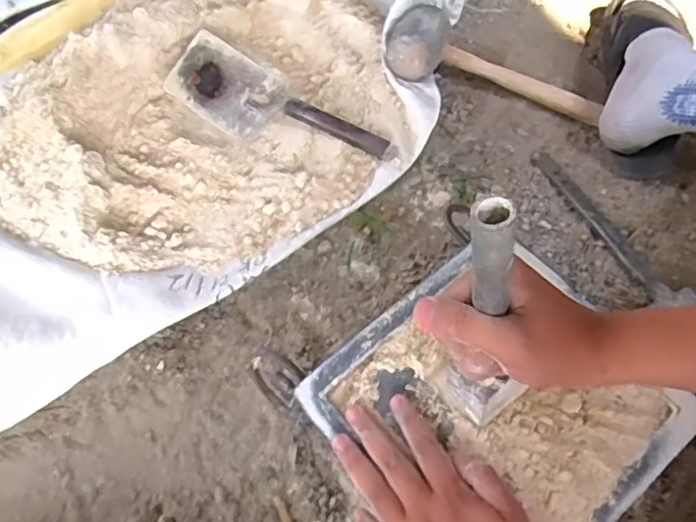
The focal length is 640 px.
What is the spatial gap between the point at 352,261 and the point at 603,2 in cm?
55.5

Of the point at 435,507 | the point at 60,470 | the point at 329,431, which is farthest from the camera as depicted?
the point at 60,470

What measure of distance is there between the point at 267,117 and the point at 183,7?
0.643ft

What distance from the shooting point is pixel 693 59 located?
26.78 inches

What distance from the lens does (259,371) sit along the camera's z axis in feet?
2.015

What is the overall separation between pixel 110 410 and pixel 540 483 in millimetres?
444

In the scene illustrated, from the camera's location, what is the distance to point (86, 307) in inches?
27.17

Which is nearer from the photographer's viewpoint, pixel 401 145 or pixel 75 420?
pixel 75 420

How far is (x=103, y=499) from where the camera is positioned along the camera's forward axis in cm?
64.5

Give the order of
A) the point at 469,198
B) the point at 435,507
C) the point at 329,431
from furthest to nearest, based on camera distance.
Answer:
the point at 469,198
the point at 329,431
the point at 435,507

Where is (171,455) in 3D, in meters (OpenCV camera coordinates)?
(-0.178, 0.197, 0.657)

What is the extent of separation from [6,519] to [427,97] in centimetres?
65.4

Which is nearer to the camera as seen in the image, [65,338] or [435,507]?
[435,507]

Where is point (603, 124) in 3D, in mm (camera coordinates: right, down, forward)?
(305, -163, 754)

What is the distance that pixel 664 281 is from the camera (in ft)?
2.266

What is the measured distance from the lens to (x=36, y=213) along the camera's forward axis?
0.749 m

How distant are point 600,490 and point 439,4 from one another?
627mm

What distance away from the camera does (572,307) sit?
0.401 metres

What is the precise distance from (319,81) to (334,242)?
0.790ft

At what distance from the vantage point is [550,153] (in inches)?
31.30

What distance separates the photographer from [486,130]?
826 mm

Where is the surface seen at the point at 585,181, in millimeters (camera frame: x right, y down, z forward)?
(292, -98, 776)

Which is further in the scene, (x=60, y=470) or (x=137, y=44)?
(x=137, y=44)
